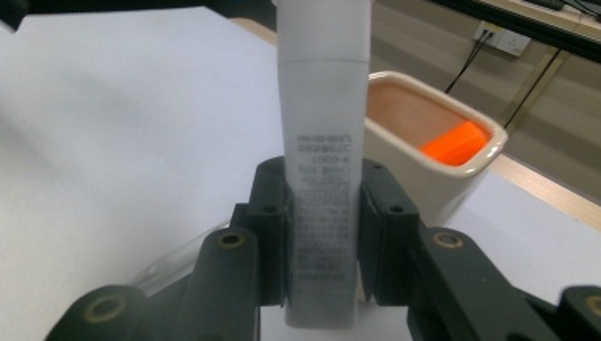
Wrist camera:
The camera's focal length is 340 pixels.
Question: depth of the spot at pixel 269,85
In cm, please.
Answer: About 40.2cm.

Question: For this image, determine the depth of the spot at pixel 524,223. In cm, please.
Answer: About 30.7cm.

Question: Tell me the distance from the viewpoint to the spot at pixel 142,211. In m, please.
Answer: About 0.221m.

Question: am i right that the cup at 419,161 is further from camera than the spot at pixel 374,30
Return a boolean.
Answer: False

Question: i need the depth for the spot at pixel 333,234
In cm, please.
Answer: About 8.8cm.

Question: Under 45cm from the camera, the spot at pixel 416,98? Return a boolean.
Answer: True

